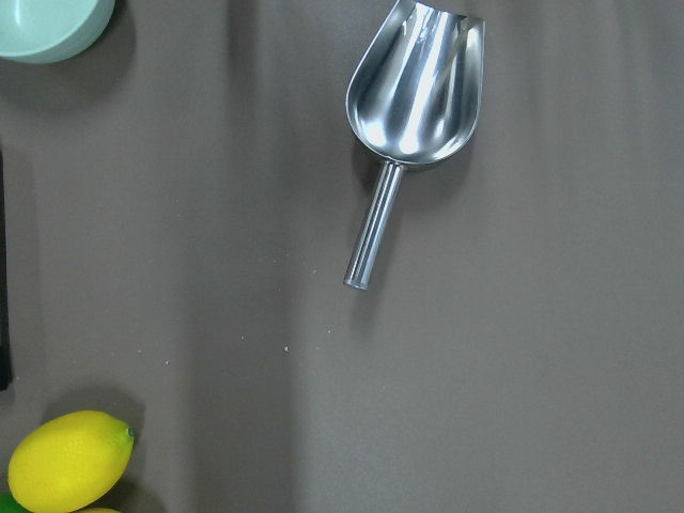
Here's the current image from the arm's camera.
Relative to the camera, the point at x=19, y=298 sits at a depth of 41.1cm.
Looking through the camera, the point at x=300, y=242 is about 40.7cm away.
In this image, the depth of the point at x=316, y=166 is roughly 40.9cm.
The Euclidean distance from the point at x=40, y=238 to the point at x=316, y=166 measures 24.0cm.
Along the camera's viewing axis, the point at x=40, y=238 is 41.3cm out.
The point at x=192, y=51 is at a depth of 41.6cm.
